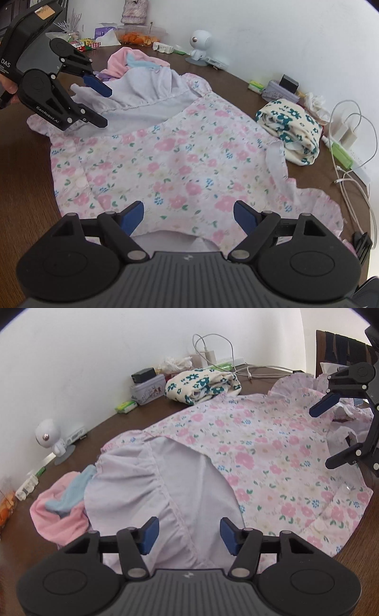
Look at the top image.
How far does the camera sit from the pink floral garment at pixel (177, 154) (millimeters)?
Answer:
238 mm.
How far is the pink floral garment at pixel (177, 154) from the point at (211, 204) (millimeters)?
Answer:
approx 82 mm
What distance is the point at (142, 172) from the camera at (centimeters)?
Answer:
Roughly 21.0 cm.
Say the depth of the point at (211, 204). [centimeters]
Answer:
19.9 cm from the camera.
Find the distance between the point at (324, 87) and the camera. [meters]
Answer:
That's 0.444 m.
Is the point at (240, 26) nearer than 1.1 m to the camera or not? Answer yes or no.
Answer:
Yes
